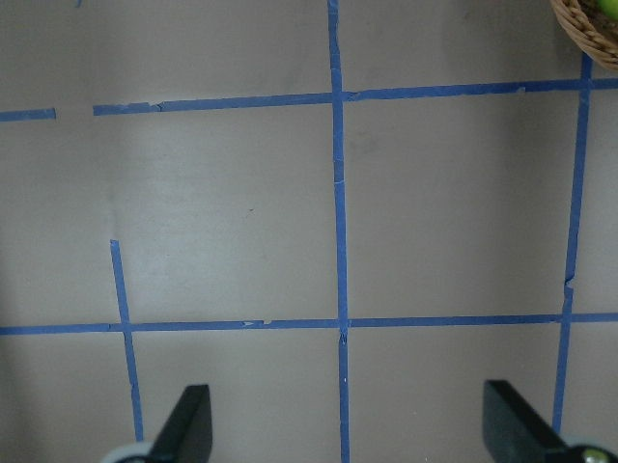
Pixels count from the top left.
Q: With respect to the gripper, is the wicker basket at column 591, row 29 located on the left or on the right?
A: Right.
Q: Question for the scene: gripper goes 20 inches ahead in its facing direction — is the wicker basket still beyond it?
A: No.
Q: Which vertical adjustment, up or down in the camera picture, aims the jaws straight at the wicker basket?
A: Up.
